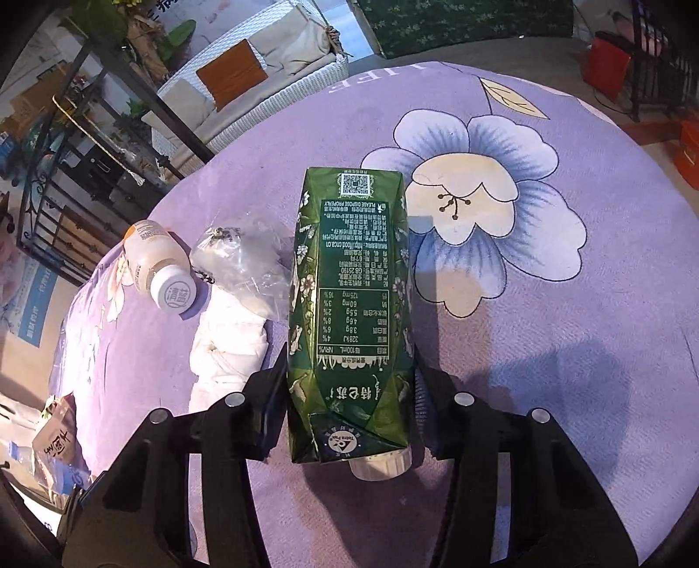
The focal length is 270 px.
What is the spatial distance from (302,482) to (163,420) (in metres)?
0.081

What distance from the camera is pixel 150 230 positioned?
212 millimetres

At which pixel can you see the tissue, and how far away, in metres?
[229, 344], 0.145 metres

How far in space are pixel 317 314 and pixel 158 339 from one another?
0.687 feet

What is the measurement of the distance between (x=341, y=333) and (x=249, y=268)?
5.7 cm

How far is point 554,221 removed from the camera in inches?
4.10

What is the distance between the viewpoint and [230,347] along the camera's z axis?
0.474 ft

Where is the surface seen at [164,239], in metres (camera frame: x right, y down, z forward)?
(-0.173, -0.040, 0.205)

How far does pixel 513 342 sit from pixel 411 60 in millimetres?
1986

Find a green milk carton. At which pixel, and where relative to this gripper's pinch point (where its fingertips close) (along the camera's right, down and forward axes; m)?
(351, 306), offset (-0.001, -0.029, -0.041)

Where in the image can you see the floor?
(25,417)

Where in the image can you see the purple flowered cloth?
[547, 350]

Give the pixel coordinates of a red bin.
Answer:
[608,65]

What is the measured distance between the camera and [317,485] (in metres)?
0.102

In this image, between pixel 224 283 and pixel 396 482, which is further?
pixel 224 283

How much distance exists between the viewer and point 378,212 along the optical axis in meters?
0.096

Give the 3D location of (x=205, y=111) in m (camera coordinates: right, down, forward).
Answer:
(-0.906, -1.064, 1.238)

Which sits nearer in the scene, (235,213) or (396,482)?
(396,482)

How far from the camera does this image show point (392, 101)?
0.175m

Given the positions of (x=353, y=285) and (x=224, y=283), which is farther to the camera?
(x=224, y=283)

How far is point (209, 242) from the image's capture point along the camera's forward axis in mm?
118

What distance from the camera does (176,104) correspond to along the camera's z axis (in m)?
1.135
